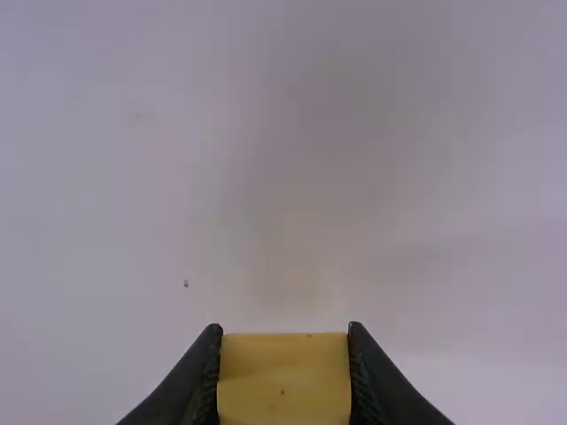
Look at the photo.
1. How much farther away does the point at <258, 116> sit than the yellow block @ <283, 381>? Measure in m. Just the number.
0.037
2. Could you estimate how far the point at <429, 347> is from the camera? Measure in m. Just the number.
0.151
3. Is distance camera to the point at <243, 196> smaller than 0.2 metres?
yes
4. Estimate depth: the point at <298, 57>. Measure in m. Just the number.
0.110
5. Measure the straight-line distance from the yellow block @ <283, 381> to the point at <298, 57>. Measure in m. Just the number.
0.094
